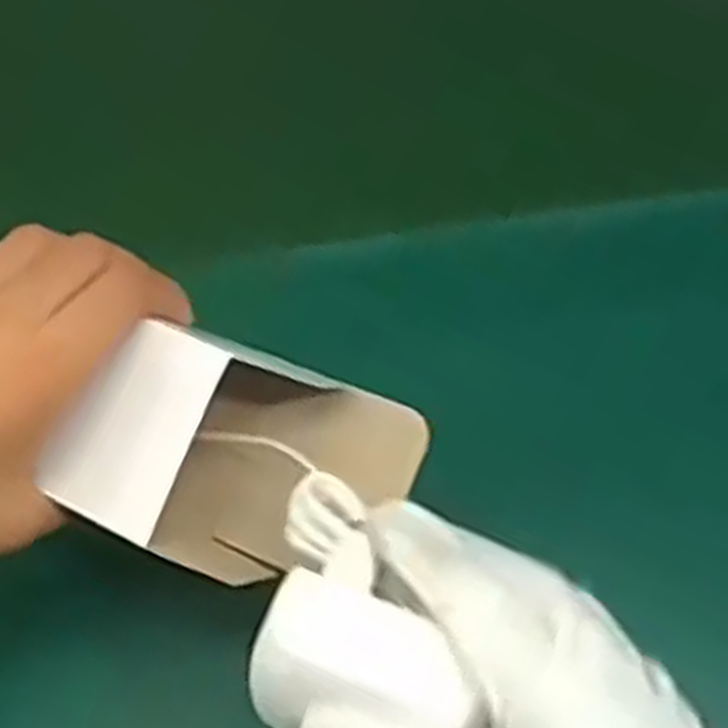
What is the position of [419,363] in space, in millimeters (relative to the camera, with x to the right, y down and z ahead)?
(28, -1, 609)

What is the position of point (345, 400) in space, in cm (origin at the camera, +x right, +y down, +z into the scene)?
(-0.6, 1.1, 38.1)

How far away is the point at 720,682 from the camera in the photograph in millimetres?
505

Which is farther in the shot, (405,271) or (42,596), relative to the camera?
(405,271)

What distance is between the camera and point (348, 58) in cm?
61.4

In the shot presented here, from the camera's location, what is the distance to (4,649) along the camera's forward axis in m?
0.446

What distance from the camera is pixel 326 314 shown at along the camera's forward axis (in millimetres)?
614

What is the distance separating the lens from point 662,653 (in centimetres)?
52.7

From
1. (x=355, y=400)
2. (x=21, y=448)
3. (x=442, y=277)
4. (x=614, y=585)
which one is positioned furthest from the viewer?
(x=442, y=277)

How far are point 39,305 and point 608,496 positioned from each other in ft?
1.012

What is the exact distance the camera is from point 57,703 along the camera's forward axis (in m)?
0.446

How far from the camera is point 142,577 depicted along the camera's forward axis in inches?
18.10

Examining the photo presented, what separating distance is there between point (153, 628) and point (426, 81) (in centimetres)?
32.1

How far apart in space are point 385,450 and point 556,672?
0.383ft

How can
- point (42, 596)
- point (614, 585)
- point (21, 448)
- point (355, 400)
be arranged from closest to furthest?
point (21, 448) → point (355, 400) → point (42, 596) → point (614, 585)

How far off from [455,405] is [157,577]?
0.200 meters

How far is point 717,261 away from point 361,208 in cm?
18.3

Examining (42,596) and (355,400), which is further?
(42,596)

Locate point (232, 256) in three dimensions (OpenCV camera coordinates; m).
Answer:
(-0.070, -0.057, 0.612)

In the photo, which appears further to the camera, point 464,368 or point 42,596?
point 464,368

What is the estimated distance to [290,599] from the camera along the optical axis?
0.974ft

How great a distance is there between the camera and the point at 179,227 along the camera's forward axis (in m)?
0.607

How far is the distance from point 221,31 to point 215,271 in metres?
0.128
